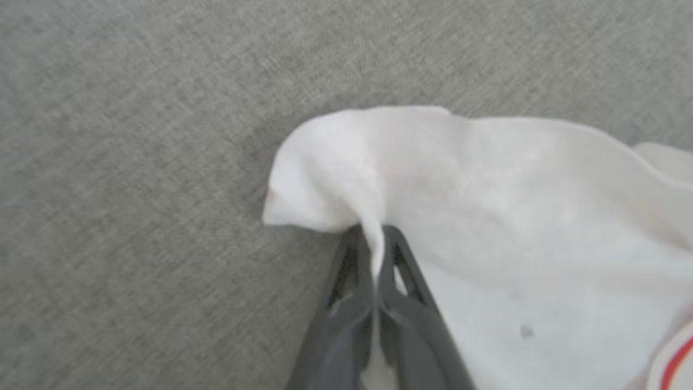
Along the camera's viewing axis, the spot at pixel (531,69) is 14.6 centimeters out.
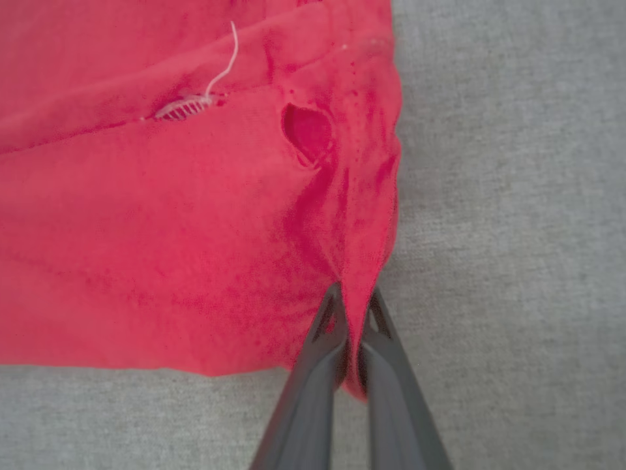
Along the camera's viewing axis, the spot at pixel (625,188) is 8.7 centimeters out.
